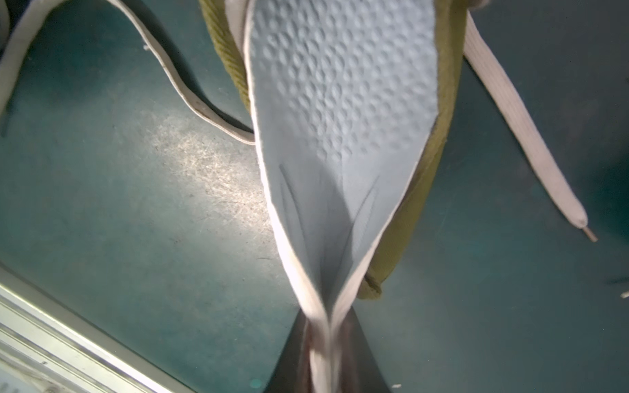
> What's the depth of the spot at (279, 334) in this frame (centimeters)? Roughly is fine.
21 centimeters
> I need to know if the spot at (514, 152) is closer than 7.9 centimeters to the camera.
no
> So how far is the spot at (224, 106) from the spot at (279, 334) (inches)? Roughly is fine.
7 inches
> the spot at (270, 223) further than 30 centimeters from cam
no
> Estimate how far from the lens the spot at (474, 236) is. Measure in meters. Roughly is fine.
0.17 meters
